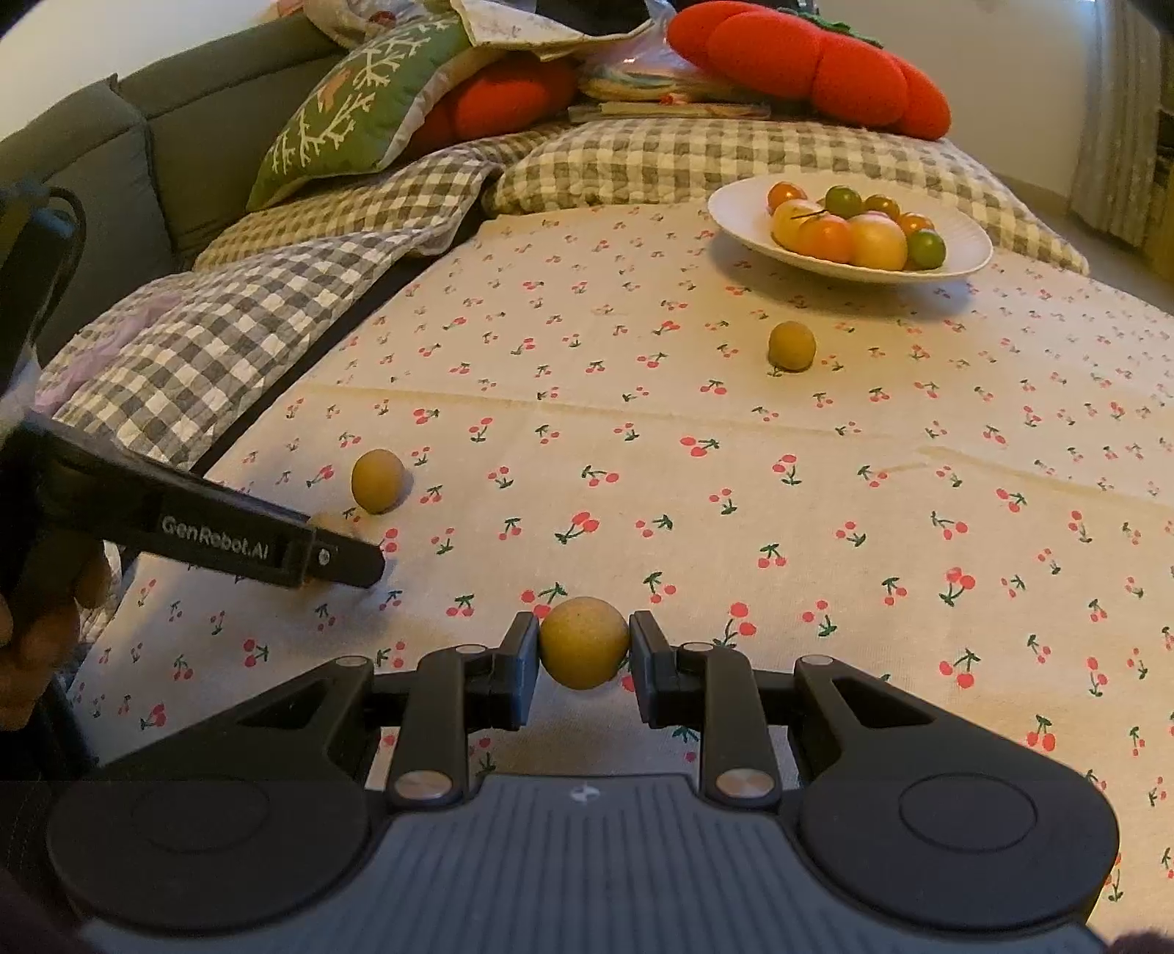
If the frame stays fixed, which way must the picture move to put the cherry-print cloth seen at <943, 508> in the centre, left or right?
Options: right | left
left
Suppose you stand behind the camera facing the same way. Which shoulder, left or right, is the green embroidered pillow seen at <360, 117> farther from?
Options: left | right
right
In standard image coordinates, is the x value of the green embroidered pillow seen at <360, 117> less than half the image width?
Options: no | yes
yes
